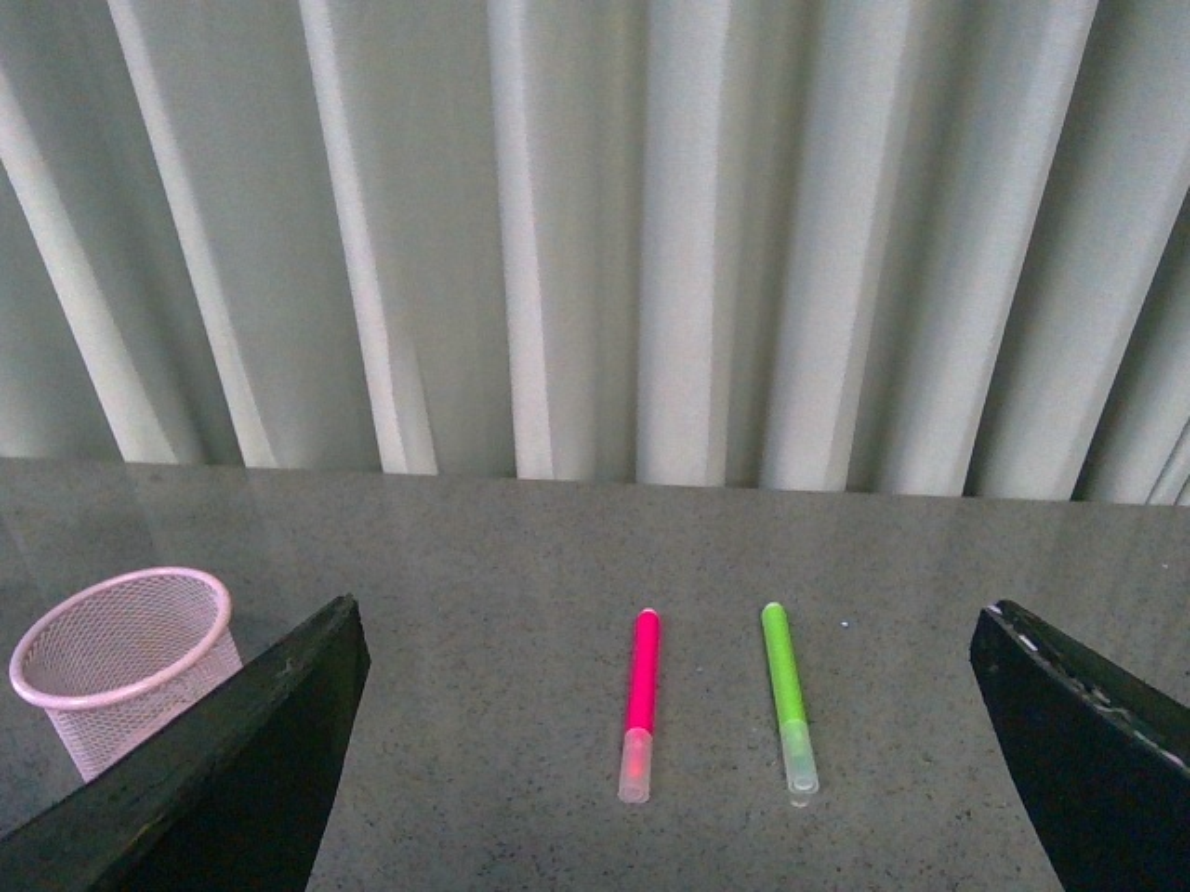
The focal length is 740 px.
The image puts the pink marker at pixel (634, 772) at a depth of 381 mm.
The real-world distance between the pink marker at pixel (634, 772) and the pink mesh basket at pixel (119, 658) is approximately 270 mm.
